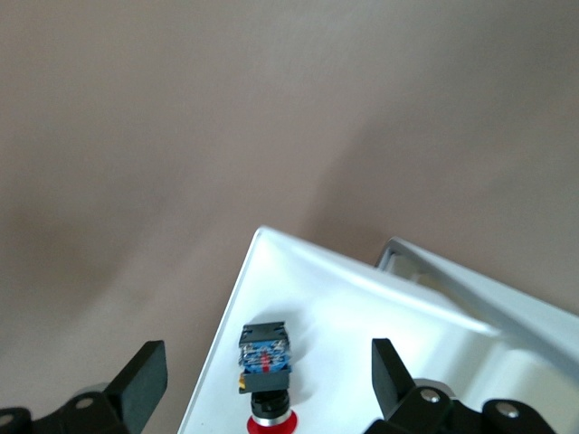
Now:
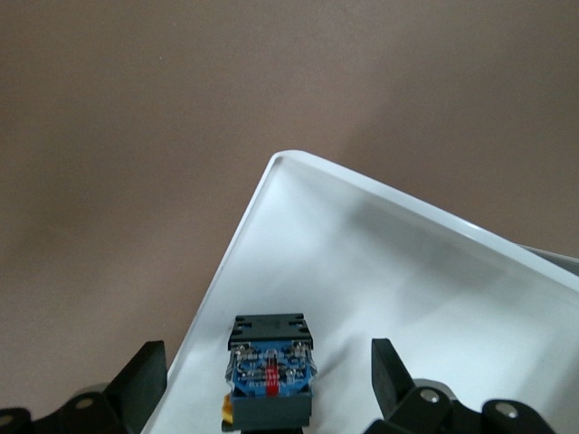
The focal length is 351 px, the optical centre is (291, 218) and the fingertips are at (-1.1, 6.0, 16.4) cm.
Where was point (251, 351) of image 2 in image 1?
[252, 348]
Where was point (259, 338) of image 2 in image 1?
[256, 340]
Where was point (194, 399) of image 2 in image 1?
[222, 375]
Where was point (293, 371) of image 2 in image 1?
[277, 357]
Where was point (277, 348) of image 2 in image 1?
[267, 345]
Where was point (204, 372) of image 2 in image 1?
[227, 359]
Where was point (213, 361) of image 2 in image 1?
[232, 352]
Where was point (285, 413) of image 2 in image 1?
[274, 381]
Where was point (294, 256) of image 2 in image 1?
[277, 287]
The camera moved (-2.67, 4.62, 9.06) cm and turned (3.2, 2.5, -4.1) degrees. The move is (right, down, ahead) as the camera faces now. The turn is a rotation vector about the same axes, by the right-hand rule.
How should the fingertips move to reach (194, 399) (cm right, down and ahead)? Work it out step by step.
In image 1: (222, 375)
Lens distortion: small
Without the rotation = (222, 375) rotated by (-3.2, -2.5, 4.1) degrees = (192, 395)
Disparity in y = 395 - 399 = -4 px, too small to triangulate
Estimated depth ≈ 20.6 cm
Right of the camera = (x - centre x) × depth / focal length = (194 - 291) × 20.6 / 351 = -5.7 cm
Down from the camera = (y - centre y) × depth / focal length = (399 - 218) × 20.6 / 351 = 10.6 cm
Offset = (right, down, depth) - fingertips = (-5.7, 10.6, 20.6) - (-1.1, 6.0, 16.4) = (-4.6, 4.6, 4.2) cm
Between the fingers? no
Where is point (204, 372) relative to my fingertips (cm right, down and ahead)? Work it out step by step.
In image 1: (227, 359)
Lens distortion: small
Without the rotation = (227, 359) rotated by (-3.2, -2.5, 4.1) degrees = (198, 378)
Disparity in x = 198 - 204 = -6 px, too small to triangulate
Estimated depth ≈ 20.5 cm
Right of the camera = (x - centre x) × depth / focal length = (204 - 291) × 20.5 / 351 = -5.1 cm
Down from the camera = (y - centre y) × depth / focal length = (372 - 218) × 20.5 / 351 = 9.0 cm
Offset = (right, down, depth) - fingertips = (-5.1, 9.0, 20.5) - (-1.1, 6.0, 16.4) = (-4.0, 3.0, 4.1) cm
Between the fingers? no
